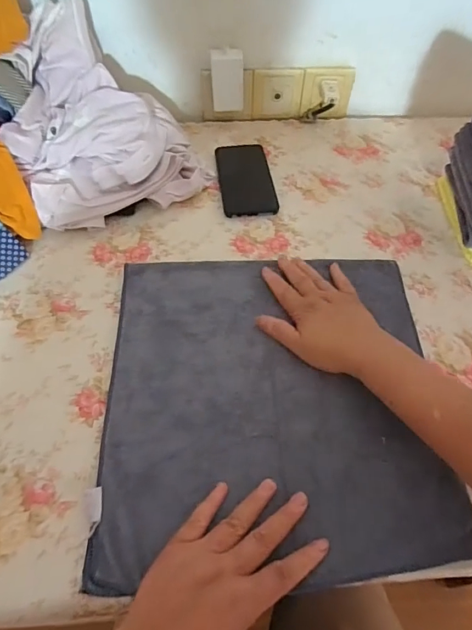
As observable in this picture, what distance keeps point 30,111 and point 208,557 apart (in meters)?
0.58

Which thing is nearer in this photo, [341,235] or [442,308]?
[442,308]

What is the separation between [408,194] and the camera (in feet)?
2.04

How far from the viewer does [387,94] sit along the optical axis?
0.73m

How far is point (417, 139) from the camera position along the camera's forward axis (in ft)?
2.32

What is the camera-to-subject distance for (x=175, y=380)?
436 mm

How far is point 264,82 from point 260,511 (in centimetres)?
64.9

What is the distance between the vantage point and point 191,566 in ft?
1.06

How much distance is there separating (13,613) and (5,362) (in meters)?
0.23

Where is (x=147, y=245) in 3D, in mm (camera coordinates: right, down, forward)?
(-117, -92, 559)

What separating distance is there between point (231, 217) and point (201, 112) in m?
0.27

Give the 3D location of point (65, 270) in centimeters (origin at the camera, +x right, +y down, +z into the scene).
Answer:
(-21.5, -5.6, 53.2)

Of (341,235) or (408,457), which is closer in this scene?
(408,457)

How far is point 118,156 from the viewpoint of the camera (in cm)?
55.7

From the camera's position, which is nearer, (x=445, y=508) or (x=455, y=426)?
(x=455, y=426)

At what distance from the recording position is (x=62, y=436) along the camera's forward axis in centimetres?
41.3

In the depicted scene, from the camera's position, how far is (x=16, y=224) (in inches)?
20.95

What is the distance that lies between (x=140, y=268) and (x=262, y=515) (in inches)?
12.32

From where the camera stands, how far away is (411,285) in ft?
1.72

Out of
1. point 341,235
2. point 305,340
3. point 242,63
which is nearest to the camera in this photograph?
point 305,340

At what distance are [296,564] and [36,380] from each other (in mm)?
304

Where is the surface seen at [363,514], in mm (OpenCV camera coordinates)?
(111, 174, 369)

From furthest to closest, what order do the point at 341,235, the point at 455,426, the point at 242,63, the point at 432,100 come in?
the point at 432,100, the point at 242,63, the point at 341,235, the point at 455,426
